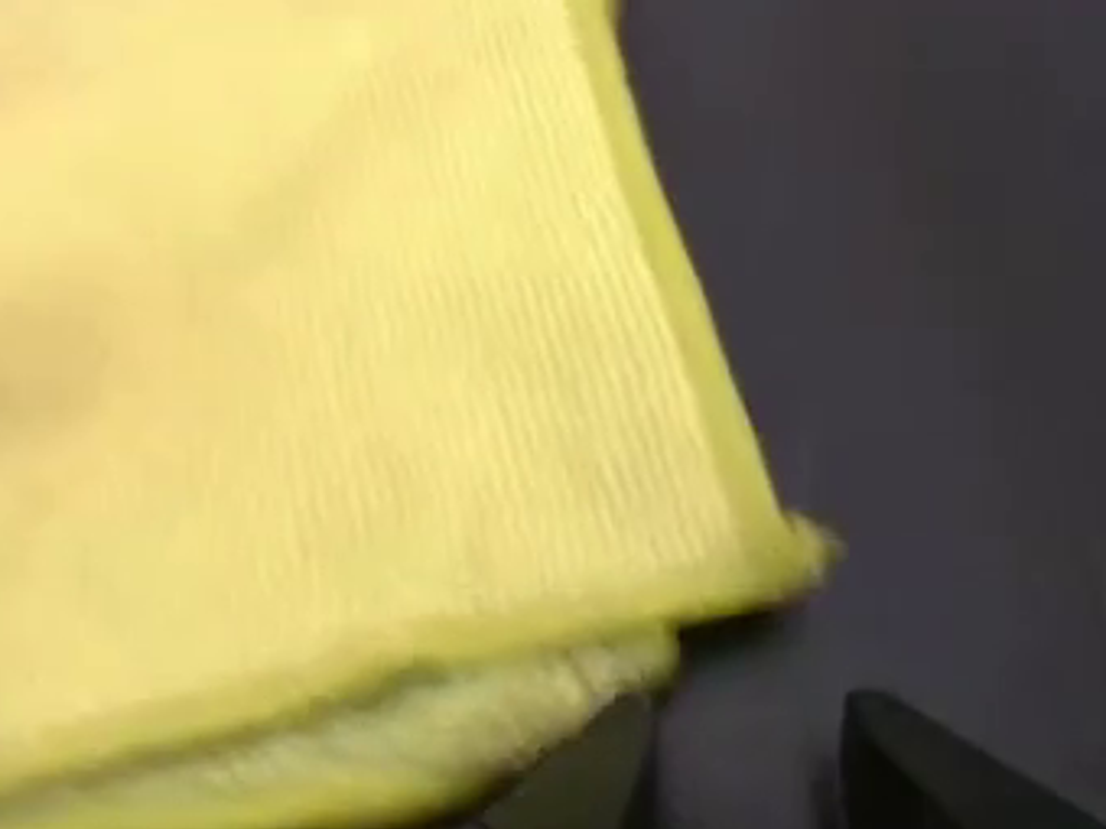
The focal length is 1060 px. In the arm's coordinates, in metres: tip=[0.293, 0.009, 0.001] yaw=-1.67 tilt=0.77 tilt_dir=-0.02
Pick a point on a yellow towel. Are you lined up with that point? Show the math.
Yellow towel: at (174, 424)
Spot straight below the gripper: (747, 759)
Gap right in the picture ≈ -0.072 m
Gap up in the picture ≈ 0.042 m
Picture right, in the arm's axes = (cos(yaw), sin(yaw)) = (cos(-1.67), sin(-1.67)) = (-0.099, -0.995)
Picture up, in the arm's axes = (-sin(yaw), cos(yaw)) = (0.995, -0.099)
Move = gap right * picture right + gap up * picture up = -0.072 * (-0.099, -0.995) + 0.042 * (0.995, -0.099) = (0.049, 0.067) m
Goal = tip + move = (0.293, 0.009) + (0.049, 0.067) = (0.342, 0.076) m
Distance to move = sqrt(0.049^2 + 0.067^2) = 0.083 m
Lined up (within 0.02 m)? 0.083 >= 0.02, so no
